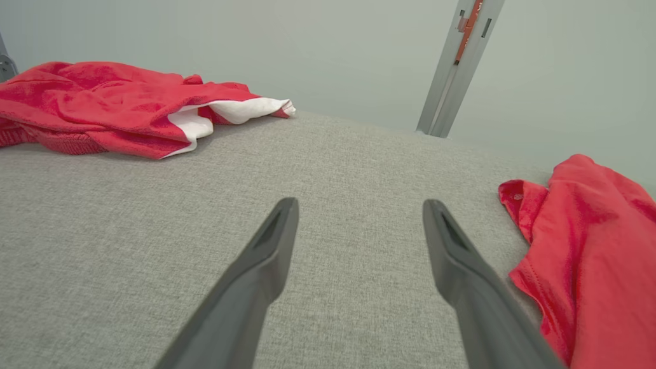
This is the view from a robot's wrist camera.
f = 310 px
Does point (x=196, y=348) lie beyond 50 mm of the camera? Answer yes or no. yes
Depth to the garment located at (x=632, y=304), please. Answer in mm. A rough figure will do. 173 mm
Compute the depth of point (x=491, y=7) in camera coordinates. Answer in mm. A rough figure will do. 564 mm
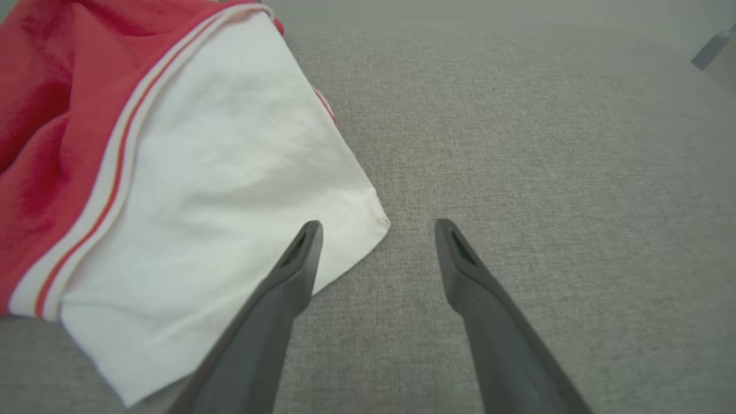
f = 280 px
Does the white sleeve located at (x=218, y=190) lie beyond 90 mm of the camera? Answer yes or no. yes
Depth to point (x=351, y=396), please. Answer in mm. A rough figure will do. 99 mm
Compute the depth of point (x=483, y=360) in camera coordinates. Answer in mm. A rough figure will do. 67 mm
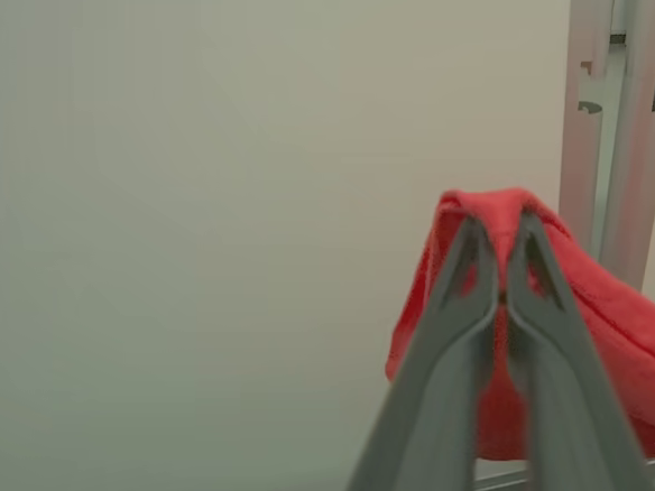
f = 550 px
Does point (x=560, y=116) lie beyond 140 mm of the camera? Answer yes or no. yes
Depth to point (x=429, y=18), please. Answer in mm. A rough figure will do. 327 mm
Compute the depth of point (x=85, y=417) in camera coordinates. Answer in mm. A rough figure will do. 517 mm
